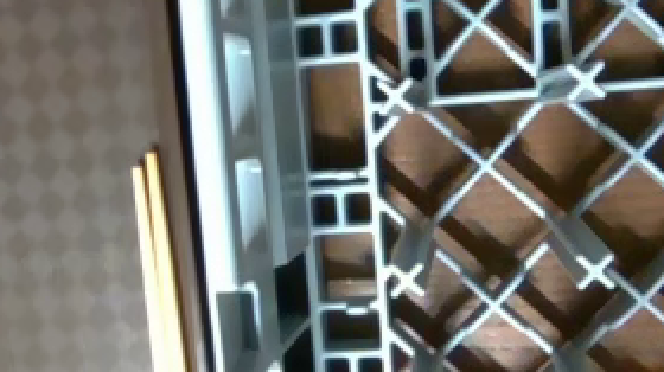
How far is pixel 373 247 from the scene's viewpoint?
314 mm

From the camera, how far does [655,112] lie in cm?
29.0

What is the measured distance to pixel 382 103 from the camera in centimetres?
30.1

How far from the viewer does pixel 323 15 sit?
0.301 metres

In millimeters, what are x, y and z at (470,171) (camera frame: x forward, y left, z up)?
(308, -55, 5)

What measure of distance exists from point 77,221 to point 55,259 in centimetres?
2.1

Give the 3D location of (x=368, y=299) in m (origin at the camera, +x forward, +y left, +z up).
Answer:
(0.315, -0.015, -0.047)

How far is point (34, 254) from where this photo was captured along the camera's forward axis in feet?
1.134

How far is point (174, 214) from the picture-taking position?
329 millimetres

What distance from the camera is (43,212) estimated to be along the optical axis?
0.343 metres

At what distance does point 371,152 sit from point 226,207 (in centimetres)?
9.0

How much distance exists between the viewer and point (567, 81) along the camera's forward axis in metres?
0.284

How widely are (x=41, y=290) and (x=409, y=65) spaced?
0.636 feet

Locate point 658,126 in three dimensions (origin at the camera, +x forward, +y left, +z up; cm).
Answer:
(28.0, -11.7, 2.1)

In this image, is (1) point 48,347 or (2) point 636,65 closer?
(2) point 636,65

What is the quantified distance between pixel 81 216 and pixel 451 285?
0.164 m

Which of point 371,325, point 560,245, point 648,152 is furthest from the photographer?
point 371,325

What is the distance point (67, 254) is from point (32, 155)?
0.047 m

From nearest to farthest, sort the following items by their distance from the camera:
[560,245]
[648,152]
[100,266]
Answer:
[560,245] → [648,152] → [100,266]

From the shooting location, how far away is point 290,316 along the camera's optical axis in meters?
0.309

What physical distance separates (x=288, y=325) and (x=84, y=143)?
0.123 meters

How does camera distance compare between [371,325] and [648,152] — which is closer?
[648,152]

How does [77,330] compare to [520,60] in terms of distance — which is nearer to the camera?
[520,60]
